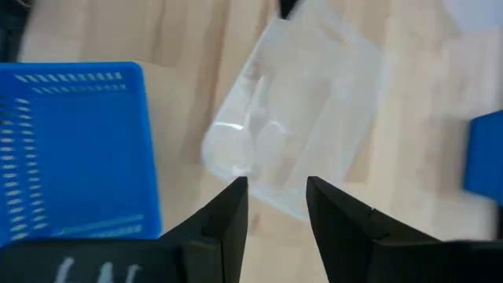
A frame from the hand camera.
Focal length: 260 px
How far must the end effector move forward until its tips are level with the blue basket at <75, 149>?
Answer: 13.4 cm
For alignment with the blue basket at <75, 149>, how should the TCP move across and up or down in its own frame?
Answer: left: 18.5 cm, down: 3.8 cm
